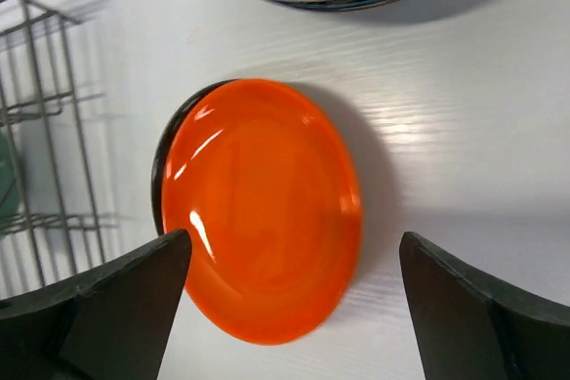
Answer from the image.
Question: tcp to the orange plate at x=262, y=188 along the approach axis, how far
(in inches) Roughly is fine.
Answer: 3 inches

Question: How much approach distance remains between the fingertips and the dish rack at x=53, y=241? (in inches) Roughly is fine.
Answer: 5 inches

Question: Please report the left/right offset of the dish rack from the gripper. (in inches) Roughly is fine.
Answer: 10 inches left

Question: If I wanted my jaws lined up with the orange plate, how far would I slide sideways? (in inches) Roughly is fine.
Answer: 1 inch left

